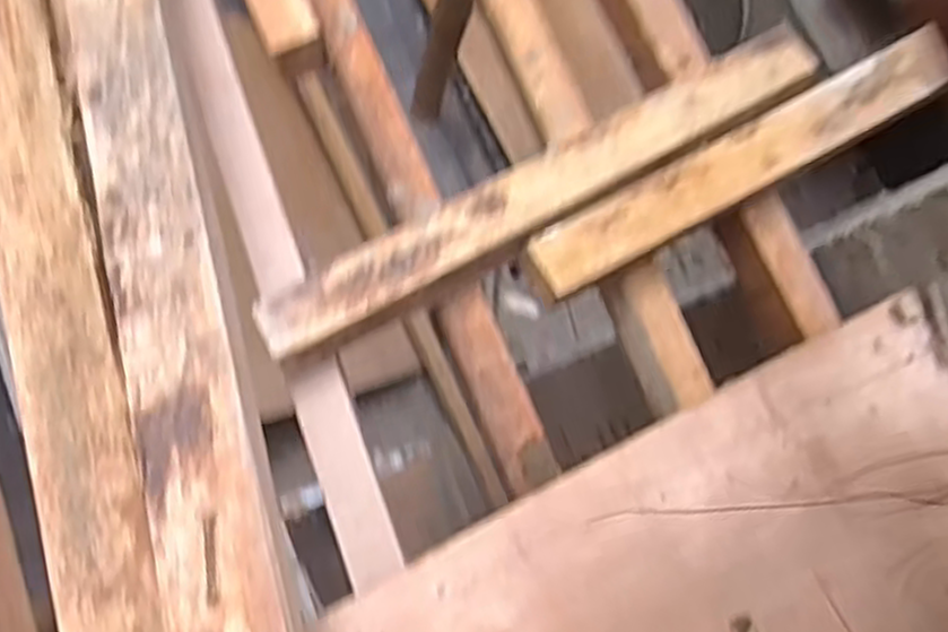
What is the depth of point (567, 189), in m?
0.50
